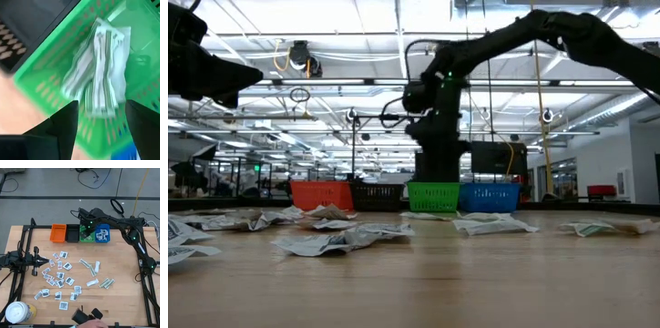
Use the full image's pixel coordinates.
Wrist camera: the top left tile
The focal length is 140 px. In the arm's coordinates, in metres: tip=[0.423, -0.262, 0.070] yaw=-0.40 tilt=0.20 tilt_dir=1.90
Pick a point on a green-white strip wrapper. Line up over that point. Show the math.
Green-white strip wrapper: pixel (100, 76)
Spot straight below the gripper: (103, 91)
Offset right in the image: about -0.003 m
Offset up in the image: about 0.016 m
Image right, in the arm's axes = (cos(yaw), sin(yaw)) = (cos(-0.40), sin(-0.40)) = (0.921, -0.389)
Image up, in the arm's axes = (-sin(yaw), cos(yaw)) = (0.389, 0.921)
Move = offset right * image right + offset up * image up = -0.003 * (0.921, -0.389) + 0.016 * (0.389, 0.921) = (0.003, 0.016) m
New position = tip + move = (0.423, -0.262) + (0.003, 0.016) = (0.426, -0.246) m
Length of the move = sqrt(0.003^2 + 0.016^2) = 0.016 m
Already lined up (within 0.02 m)? 0.016 < 0.02, so yes
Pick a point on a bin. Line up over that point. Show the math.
Bin: pixel (158, 53)
Spot straight below the gripper: (103, 91)
Offset right in the image: about 0.057 m
Offset up in the image: about 0.038 m
Image right, in the arm's axes = (cos(yaw), sin(yaw)) = (cos(-0.40), sin(-0.40)) = (0.921, -0.389)
Image up, in the arm's axes = (-sin(yaw), cos(yaw)) = (0.389, 0.921)
Move = offset right * image right + offset up * image up = 0.057 * (0.921, -0.389) + 0.038 * (0.389, 0.921) = (0.067, 0.013) m
New position = tip + move = (0.423, -0.262) + (0.067, 0.013) = (0.490, -0.249) m
Length of the move = sqrt(0.067^2 + 0.013^2) = 0.068 m
Already lined up (within 0.02 m)? 0.068 >= 0.02, so no
